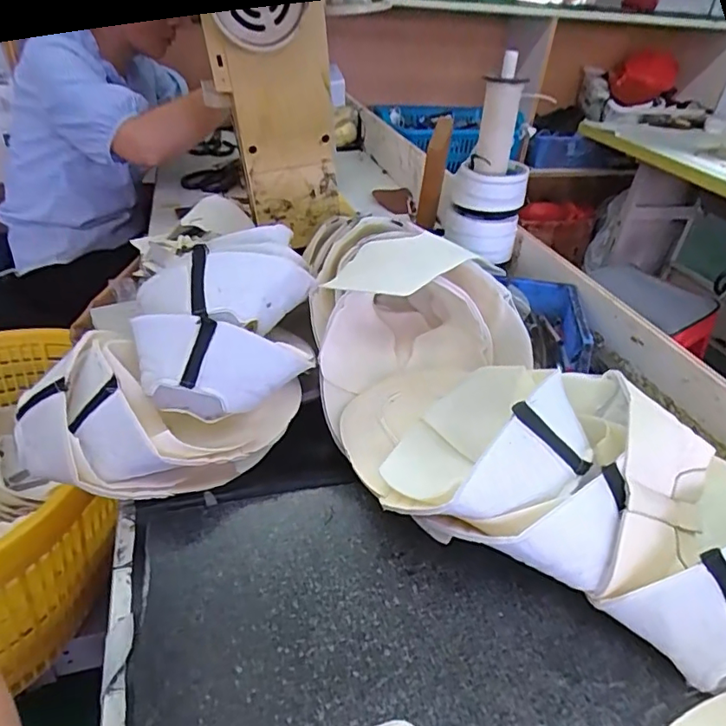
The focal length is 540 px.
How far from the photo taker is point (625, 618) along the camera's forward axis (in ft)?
1.166

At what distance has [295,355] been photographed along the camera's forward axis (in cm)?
47.2

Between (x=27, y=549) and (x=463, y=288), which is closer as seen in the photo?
(x=463, y=288)

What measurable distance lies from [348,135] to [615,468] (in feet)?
3.995

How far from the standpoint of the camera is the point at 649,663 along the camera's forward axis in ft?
1.160

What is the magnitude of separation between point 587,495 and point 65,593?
0.750 m

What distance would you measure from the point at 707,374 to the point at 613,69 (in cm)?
190.0

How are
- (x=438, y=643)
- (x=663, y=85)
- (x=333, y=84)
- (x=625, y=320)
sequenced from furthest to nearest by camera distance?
(x=663, y=85) > (x=333, y=84) > (x=625, y=320) > (x=438, y=643)

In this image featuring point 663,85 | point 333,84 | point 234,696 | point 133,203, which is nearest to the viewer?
point 234,696

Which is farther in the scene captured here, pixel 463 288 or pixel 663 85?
pixel 663 85

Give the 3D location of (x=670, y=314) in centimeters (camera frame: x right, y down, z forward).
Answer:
(76.4, -11.9, 133.9)

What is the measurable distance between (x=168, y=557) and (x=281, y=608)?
96mm

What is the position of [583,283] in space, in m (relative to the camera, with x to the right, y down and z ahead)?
(0.270, -0.097, 0.661)

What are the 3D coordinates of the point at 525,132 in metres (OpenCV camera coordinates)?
(0.512, -0.727, 1.700)

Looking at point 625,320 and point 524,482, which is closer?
point 524,482

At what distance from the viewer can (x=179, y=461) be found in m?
0.424

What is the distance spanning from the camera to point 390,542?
1.363 ft

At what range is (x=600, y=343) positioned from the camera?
0.637m

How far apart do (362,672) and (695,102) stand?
7.482 feet

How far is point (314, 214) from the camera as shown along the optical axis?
798mm

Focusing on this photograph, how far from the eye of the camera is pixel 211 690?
0.323m

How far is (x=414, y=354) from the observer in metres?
0.556

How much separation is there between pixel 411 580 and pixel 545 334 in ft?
1.165
